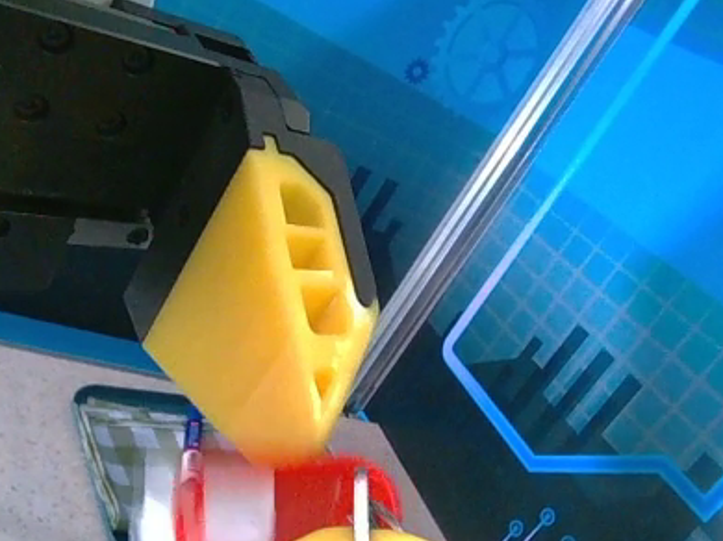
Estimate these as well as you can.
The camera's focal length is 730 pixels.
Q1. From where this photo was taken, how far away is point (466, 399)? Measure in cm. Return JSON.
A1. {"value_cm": 89.0}

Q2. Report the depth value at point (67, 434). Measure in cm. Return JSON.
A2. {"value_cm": 65.9}

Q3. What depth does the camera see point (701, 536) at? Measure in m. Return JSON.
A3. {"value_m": 0.632}

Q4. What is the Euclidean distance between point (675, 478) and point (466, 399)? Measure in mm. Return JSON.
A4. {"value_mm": 280}

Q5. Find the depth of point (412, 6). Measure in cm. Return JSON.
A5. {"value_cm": 77.9}

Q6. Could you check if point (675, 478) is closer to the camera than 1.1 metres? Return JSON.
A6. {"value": true}

